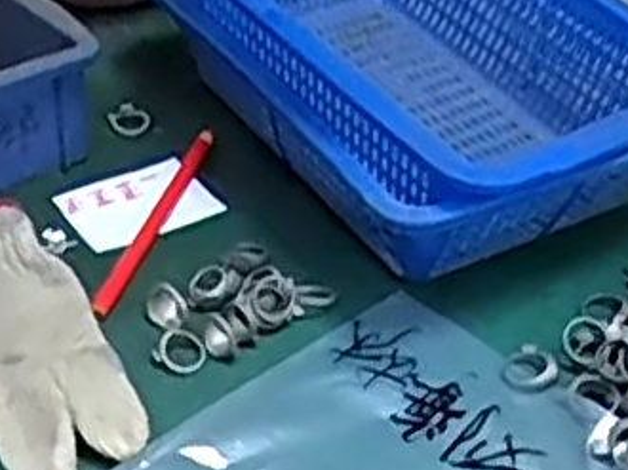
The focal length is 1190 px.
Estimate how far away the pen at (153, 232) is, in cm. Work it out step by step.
Opposite edges: (212, 133), (95, 315)
Actual size across the view ≈ 11.2 cm
Apparent size = √((212 − 95)² + (315 − 133)²) = 216 px
Depth = focal length × actual size / apparent size = 1190 × 11.2 / 216 = 61.7 cm
